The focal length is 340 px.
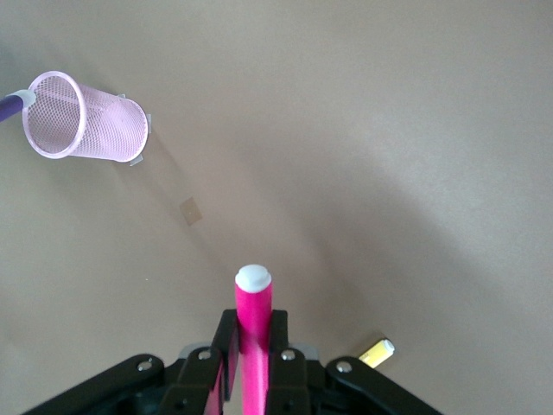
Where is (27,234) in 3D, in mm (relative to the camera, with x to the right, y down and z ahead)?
(-388, 40, 510)

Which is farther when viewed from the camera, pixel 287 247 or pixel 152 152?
pixel 152 152

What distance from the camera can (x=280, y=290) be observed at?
1.239ft

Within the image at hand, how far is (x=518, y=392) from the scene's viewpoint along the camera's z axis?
12.03 inches

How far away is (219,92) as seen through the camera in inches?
15.28

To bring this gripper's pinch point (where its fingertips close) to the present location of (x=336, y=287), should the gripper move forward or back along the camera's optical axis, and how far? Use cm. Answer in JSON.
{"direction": "forward", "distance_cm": 19.2}

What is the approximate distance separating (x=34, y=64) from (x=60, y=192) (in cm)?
19.2

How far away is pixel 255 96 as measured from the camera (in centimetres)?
37.4

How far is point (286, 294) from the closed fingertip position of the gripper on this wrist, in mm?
216

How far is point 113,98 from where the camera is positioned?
0.390 m

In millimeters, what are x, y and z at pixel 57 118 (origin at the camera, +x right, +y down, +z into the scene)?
(-250, -103, 375)

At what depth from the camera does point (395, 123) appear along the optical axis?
32.7 cm

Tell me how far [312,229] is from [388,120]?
135mm

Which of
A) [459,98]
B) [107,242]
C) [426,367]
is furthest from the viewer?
[107,242]

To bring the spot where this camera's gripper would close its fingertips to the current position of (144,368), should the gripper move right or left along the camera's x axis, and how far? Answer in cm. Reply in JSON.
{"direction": "left", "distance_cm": 3.3}

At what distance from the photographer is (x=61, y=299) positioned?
494 millimetres

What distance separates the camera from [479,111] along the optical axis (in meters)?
0.303

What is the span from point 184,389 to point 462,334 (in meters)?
0.310

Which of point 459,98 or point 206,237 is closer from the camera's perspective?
point 459,98

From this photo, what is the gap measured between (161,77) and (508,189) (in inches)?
15.73

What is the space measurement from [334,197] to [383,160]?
0.061 m

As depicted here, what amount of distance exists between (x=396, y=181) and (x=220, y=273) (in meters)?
0.225

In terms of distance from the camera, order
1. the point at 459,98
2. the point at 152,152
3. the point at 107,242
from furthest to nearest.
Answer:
the point at 107,242 → the point at 152,152 → the point at 459,98

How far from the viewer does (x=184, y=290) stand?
42.1cm

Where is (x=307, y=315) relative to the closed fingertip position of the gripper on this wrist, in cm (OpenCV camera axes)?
(4.2, 5.8, 20.5)

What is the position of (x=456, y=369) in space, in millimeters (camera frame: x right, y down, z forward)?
(173, 156, 322)

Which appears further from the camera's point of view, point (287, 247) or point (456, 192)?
point (287, 247)
